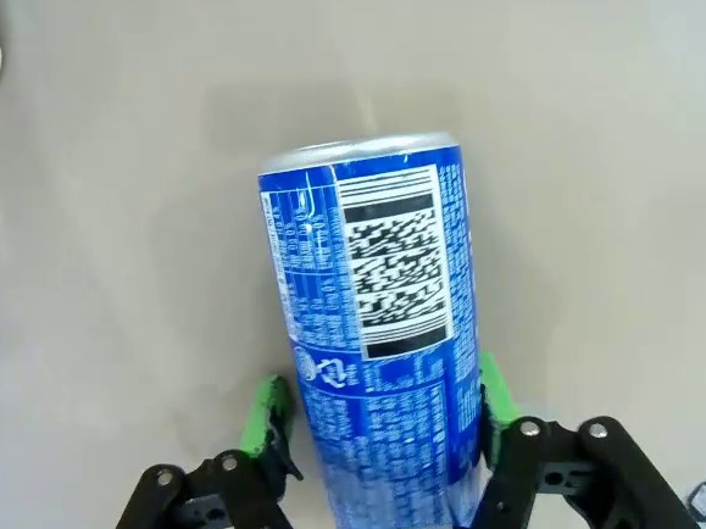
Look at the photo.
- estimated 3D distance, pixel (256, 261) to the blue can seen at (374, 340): 6.0 cm
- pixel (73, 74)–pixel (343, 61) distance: 9.4 cm
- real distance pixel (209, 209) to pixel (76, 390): 9.4 cm
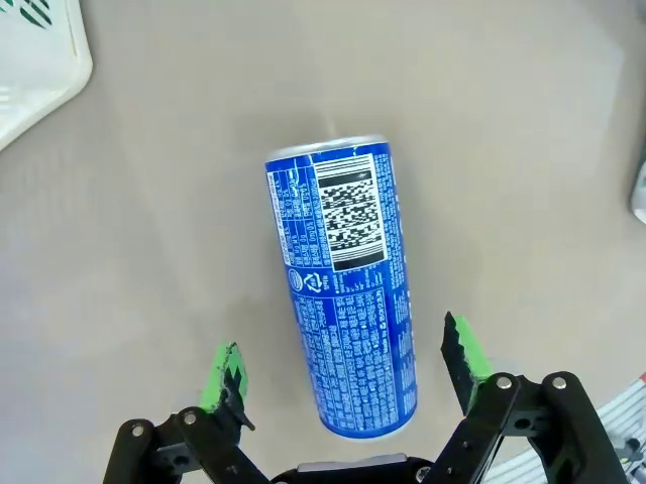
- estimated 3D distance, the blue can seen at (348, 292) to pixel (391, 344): 3.0 cm
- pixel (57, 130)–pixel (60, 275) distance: 8.5 cm
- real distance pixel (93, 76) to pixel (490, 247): 23.9 cm
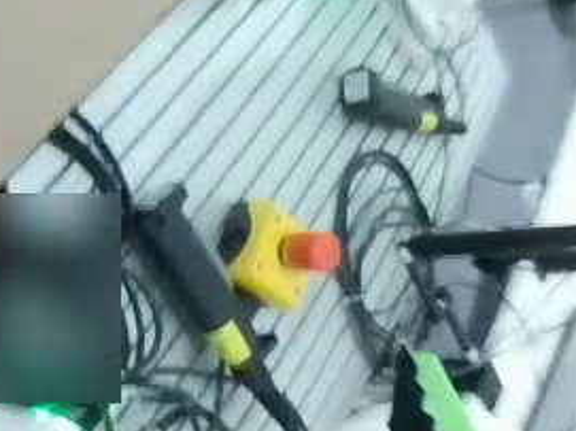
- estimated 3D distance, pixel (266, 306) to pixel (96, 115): 23.3 cm
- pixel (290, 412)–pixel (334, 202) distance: 24.0 cm
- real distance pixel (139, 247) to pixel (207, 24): 22.6 cm
